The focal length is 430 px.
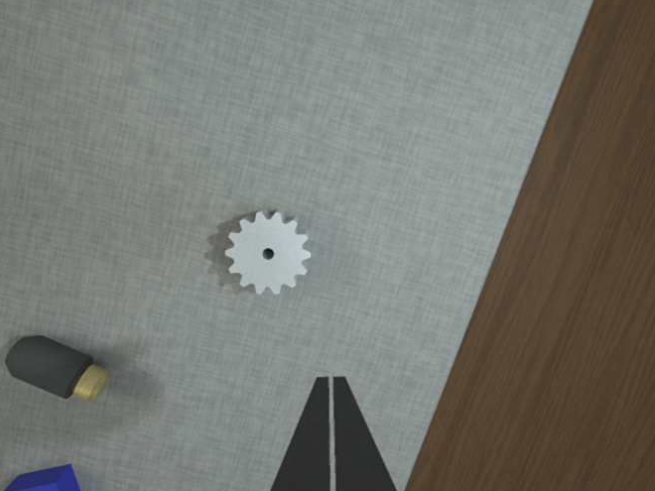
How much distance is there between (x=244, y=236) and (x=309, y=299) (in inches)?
2.24

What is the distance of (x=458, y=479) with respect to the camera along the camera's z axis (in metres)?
1.201

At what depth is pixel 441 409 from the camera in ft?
3.810

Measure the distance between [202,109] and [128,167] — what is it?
0.171ft

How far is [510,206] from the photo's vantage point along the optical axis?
0.249m

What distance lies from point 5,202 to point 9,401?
0.119 m

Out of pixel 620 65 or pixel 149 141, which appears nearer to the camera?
pixel 149 141

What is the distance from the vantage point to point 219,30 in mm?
226

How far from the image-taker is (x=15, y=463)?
26.3 centimetres

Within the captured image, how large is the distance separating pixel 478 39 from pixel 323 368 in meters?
0.207

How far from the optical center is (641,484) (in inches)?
48.39

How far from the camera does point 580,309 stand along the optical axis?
3.706 feet

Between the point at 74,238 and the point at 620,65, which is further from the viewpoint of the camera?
the point at 620,65

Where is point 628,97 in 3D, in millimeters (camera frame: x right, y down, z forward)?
(730, -358, 1041)

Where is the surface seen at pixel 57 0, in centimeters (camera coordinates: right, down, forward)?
(-13.8, -12.5, 22.0)

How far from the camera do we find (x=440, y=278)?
25.4 cm
